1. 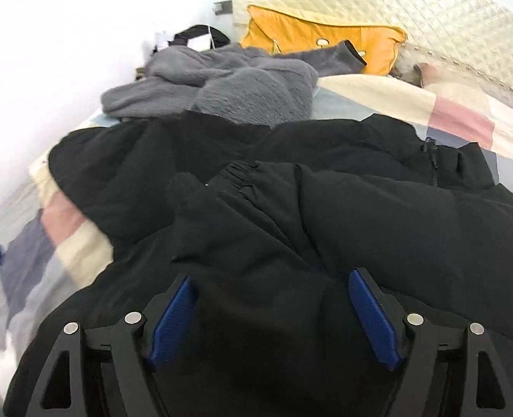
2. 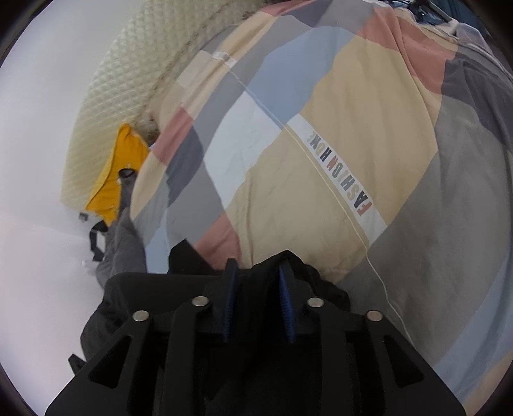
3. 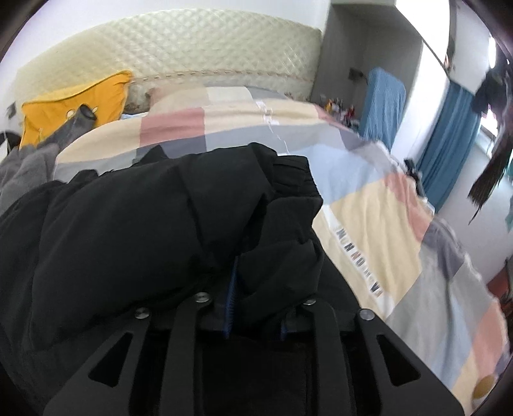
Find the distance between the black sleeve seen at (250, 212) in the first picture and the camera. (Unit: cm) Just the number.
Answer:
13.9
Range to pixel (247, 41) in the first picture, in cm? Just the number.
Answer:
78.8
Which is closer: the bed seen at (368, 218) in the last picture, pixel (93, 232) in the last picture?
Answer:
pixel (93, 232) in the last picture
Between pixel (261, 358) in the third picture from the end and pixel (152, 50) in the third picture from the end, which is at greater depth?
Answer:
pixel (152, 50) in the third picture from the end
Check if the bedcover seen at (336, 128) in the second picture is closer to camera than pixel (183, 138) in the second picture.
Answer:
Yes.
